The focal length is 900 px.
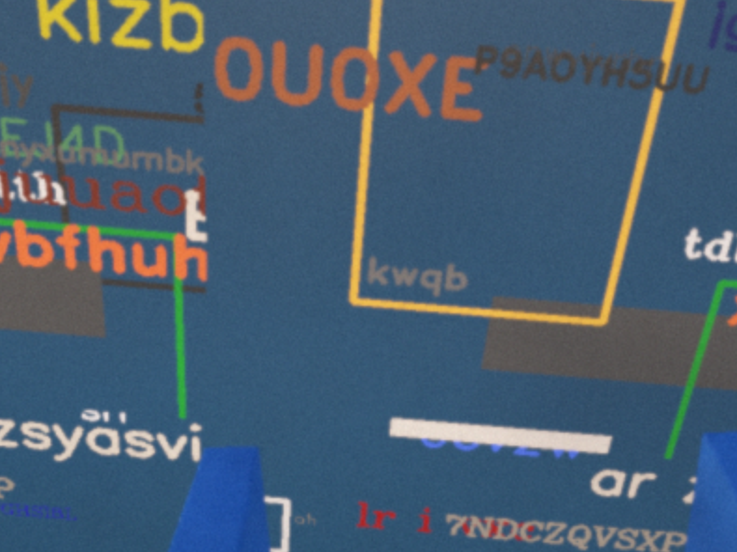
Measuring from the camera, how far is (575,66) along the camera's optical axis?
118 mm

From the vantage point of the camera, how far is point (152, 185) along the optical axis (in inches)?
5.16

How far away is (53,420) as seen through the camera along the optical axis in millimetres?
156

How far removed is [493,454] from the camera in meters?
0.156

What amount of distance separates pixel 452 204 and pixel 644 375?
0.145 ft

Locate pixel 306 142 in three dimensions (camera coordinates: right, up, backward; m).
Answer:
(-0.009, 0.019, -0.126)

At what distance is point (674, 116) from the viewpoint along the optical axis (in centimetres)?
12.2

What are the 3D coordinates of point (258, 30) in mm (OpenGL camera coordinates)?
(-15, 33, -118)

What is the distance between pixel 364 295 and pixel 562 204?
0.109 feet

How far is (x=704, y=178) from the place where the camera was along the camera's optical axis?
12.6 cm

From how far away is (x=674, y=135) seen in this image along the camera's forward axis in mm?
123

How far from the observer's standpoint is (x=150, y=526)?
16.9cm

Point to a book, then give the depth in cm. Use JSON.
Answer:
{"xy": [355, 153], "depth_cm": 12.7}
